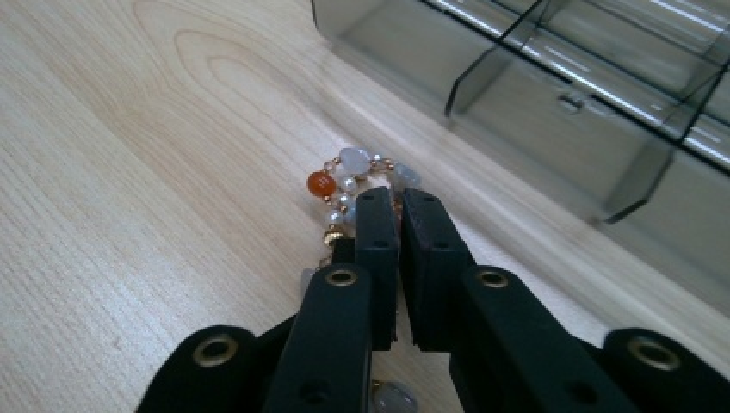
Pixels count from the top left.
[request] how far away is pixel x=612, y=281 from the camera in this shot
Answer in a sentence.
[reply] Seen from the camera, pixel x=612, y=281 lies at a depth of 0.112 metres.
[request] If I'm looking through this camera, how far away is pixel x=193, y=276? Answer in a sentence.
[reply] Relative to the camera, pixel x=193, y=276 sits at a depth of 0.110 metres.
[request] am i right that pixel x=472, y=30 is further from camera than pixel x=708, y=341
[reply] Yes.
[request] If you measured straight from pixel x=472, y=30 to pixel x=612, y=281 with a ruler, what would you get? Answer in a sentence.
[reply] From pixel x=472, y=30 to pixel x=612, y=281 it is 0.109 metres.
